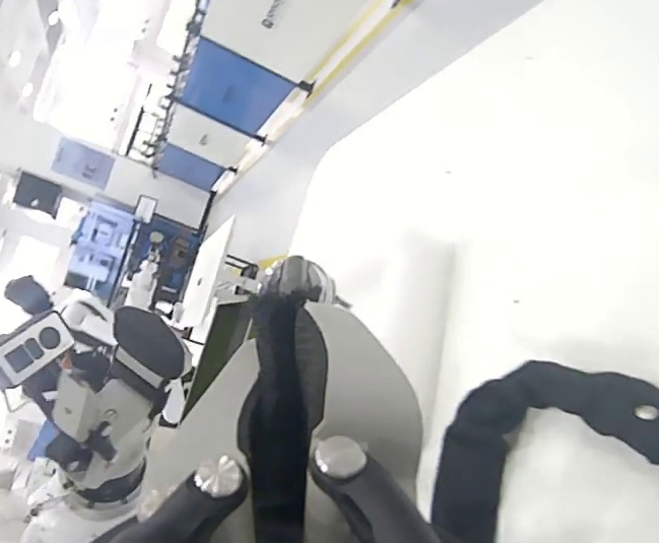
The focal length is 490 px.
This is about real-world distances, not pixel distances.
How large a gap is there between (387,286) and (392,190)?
0.180 m

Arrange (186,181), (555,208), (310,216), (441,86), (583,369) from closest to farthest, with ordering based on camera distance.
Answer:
1. (583,369)
2. (555,208)
3. (441,86)
4. (310,216)
5. (186,181)

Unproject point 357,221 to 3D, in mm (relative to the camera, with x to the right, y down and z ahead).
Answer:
(32, -53, 557)

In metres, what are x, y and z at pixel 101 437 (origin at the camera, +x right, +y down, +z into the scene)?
(-0.139, 0.101, 0.276)

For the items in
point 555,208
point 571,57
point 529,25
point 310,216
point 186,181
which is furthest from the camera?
point 186,181

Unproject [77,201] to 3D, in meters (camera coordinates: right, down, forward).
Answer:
(-2.667, -0.768, 5.113)

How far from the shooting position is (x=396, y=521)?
0.071 m

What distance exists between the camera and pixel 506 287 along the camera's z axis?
0.317m

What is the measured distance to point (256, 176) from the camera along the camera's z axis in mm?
5167

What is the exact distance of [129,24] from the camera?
5.932m

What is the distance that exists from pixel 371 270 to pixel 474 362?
0.394 feet

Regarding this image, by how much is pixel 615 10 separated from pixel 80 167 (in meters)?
5.446

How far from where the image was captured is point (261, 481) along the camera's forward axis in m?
0.105

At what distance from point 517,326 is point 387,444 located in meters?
0.226

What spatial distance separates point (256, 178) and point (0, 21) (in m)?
3.330

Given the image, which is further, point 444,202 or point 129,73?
point 129,73

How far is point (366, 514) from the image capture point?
0.072 meters

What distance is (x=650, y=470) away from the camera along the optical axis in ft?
0.655

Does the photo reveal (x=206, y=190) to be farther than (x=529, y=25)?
Yes

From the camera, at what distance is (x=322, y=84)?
13.818 feet

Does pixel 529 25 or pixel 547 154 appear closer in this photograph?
pixel 547 154

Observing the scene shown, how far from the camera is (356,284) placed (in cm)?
42.7

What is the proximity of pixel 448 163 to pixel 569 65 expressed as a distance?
113 mm
